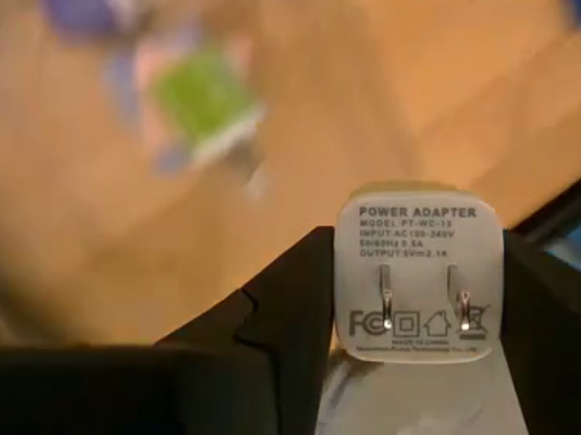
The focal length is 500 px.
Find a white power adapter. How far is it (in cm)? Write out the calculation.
Pixel: (418, 232)
Edges: (416, 361), (420, 184)
Size in pixels = √((420 − 416)² + (361 − 184)²) = 177 px
True size ≈ 3.3 cm
Distance from the camera = focal length × true size / size in pixels = 500 × 3.3 / 177 = 9.3 cm
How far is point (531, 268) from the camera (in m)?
0.084
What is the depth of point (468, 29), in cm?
28.4
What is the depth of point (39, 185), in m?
0.248
